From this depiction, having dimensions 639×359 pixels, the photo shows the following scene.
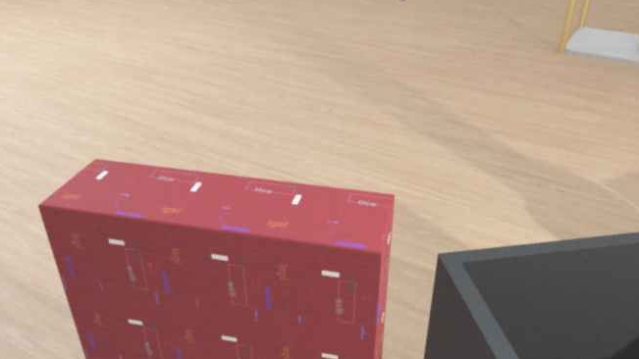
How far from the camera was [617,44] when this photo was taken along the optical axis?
5.138 feet

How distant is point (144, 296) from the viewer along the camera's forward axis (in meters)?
0.331

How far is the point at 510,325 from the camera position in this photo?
445 millimetres

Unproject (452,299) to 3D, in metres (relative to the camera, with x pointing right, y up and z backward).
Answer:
(0.093, -0.085, -0.390)

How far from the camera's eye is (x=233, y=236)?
0.292 meters

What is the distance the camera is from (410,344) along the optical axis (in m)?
0.624

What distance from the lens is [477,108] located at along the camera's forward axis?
3.953ft

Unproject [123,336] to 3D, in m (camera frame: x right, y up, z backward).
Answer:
(-0.124, -0.100, -0.354)

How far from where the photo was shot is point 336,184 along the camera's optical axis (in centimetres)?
92.7

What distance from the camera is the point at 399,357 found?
608 mm

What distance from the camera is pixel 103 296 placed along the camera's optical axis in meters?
0.339

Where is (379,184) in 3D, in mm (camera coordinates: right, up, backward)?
(100, -9, -927)
